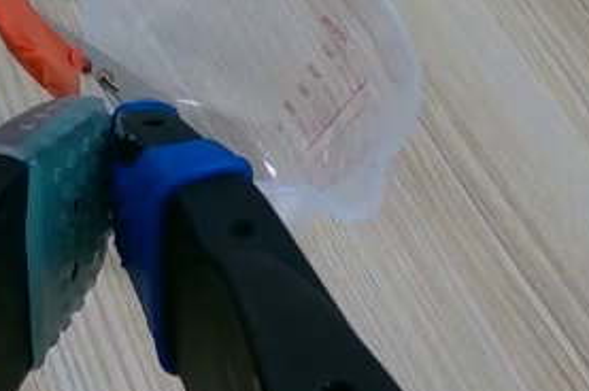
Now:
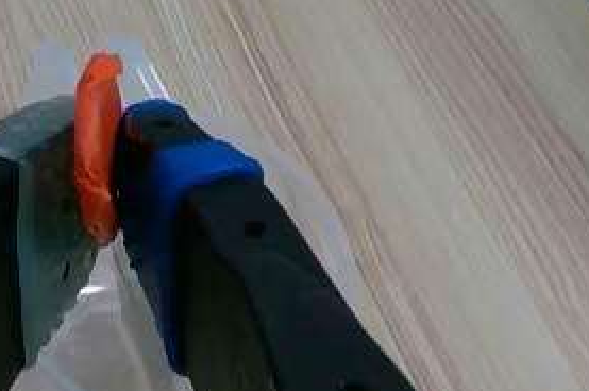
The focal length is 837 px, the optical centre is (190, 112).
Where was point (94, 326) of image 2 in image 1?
hidden
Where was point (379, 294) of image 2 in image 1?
[424, 114]
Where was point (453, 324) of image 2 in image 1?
[496, 138]
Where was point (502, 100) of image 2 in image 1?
out of view
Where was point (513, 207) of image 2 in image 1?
[543, 34]
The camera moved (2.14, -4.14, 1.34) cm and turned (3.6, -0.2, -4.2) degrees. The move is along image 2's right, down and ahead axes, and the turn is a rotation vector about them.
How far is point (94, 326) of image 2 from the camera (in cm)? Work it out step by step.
Same point in image 1: hidden, so can't triangulate
Estimated depth: about 26.5 cm
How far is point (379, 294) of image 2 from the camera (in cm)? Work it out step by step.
Same point in image 1: (424, 114)
Lens distortion: small
With the camera's turn undone = (424, 114) rotated by (-3.6, 0.2, 4.2) degrees = (425, 184)
Shift in y = 184 - 294 = -110 px
Pixels from centre = 184 - 112 = 72 px
Depth = (focal length * move down - pixels from centre * move ahead) / shift = (837 * (-4.14) - 72 * 1.34) / (-110) = (-3465.18 - 96.48) / (-110) = -3561.66 / (-110) = 32.4 cm
